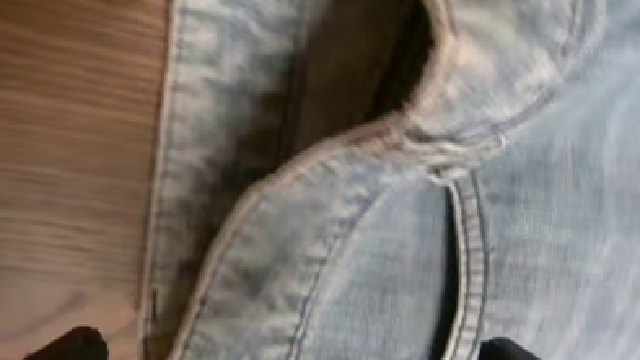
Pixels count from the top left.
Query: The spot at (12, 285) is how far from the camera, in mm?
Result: Approximately 167 mm.
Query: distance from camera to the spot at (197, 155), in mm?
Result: The depth is 167 mm.
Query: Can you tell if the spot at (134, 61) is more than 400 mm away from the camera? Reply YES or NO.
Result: NO.
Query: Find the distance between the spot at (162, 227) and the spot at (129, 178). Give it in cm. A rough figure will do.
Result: Estimated: 2 cm.
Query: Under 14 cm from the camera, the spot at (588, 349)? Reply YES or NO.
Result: NO.
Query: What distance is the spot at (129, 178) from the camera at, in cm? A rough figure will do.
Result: 16 cm.
